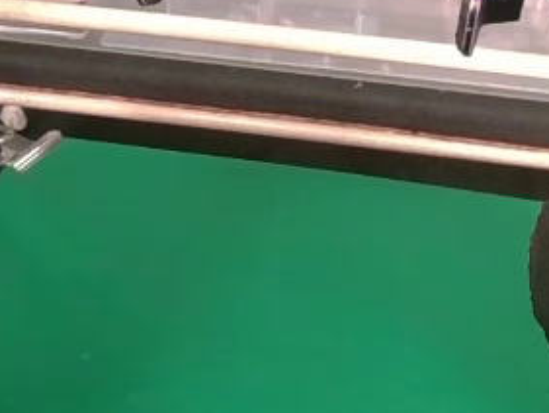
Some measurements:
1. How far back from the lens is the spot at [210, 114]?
101.9 cm
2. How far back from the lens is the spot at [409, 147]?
100.5 cm
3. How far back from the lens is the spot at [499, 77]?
101.5 cm
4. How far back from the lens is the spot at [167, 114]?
102.7 cm
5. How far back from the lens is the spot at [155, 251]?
70.0 cm
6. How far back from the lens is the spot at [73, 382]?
58.2 cm
